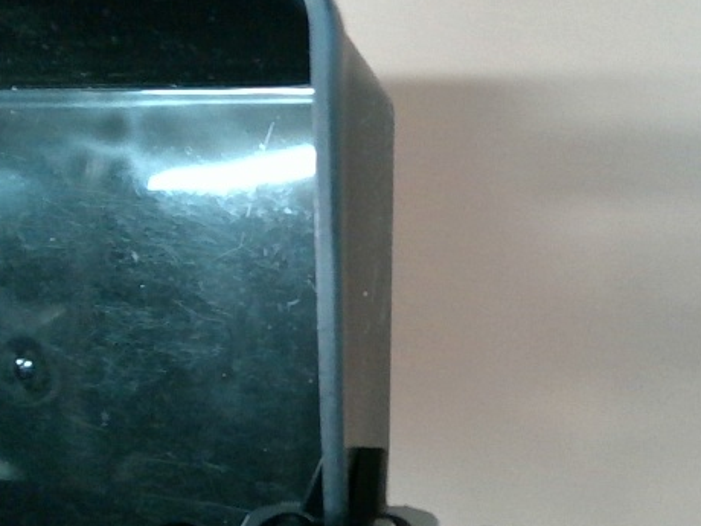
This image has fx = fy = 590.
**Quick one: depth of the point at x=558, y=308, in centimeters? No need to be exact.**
29cm

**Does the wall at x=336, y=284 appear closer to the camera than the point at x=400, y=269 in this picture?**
yes

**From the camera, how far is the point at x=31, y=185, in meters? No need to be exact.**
0.24m

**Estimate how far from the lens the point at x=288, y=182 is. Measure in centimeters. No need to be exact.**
21cm

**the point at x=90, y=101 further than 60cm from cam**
no

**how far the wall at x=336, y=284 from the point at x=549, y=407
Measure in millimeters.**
237mm

